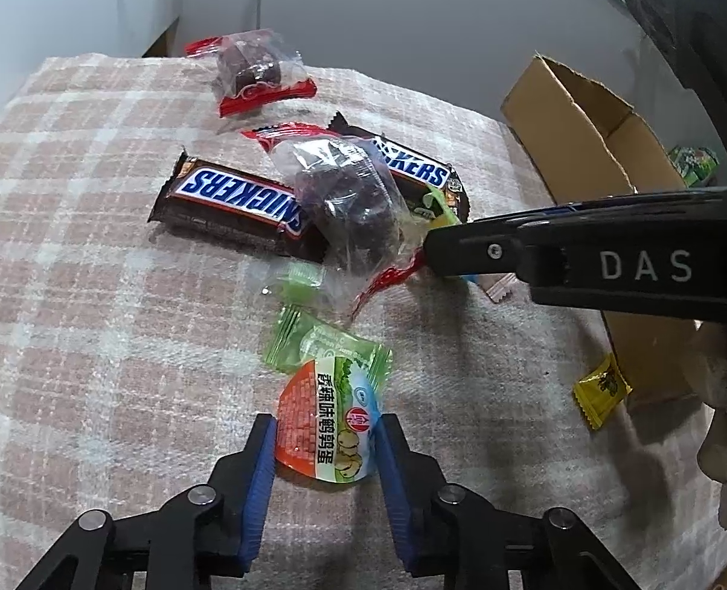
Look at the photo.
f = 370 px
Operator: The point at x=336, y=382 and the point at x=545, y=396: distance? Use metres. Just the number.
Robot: 0.110
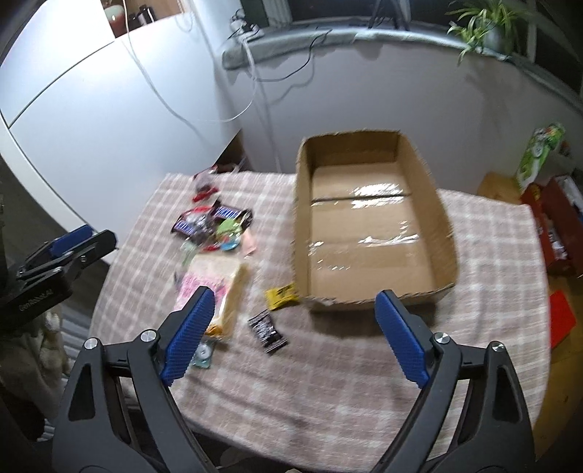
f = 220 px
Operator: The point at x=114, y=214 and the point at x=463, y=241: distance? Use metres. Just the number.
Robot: 0.653
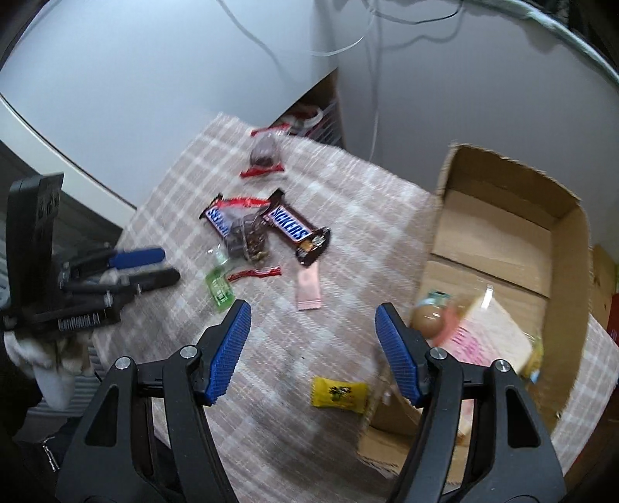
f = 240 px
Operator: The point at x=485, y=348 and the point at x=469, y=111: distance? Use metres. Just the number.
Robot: 0.550
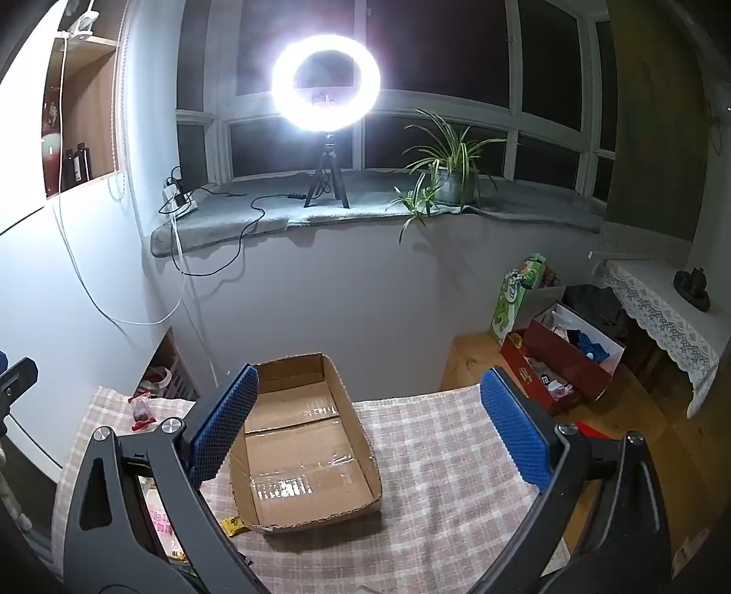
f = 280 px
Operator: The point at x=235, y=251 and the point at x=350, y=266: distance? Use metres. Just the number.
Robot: 0.313
